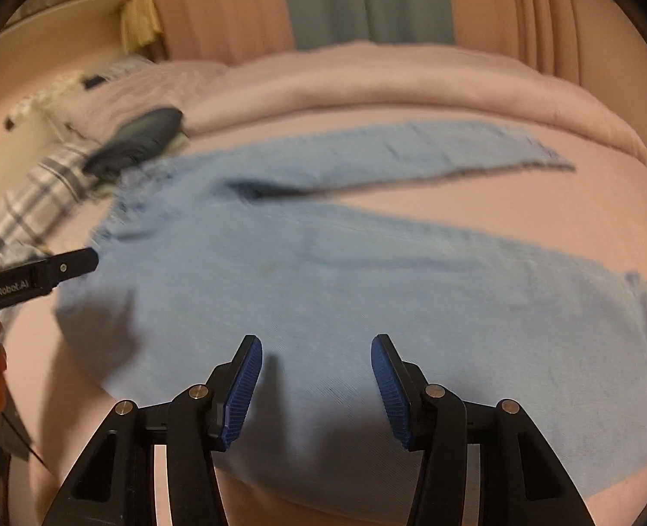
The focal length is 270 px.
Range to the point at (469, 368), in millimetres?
Estimated at 111 mm.
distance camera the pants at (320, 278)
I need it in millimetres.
About 168 mm from the camera.
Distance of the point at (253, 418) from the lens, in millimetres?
112 mm.
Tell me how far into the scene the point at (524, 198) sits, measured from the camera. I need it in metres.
Close to 0.194 m.
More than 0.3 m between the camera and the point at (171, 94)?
yes
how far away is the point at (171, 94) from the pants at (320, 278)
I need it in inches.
About 39.6 in, straight-line.
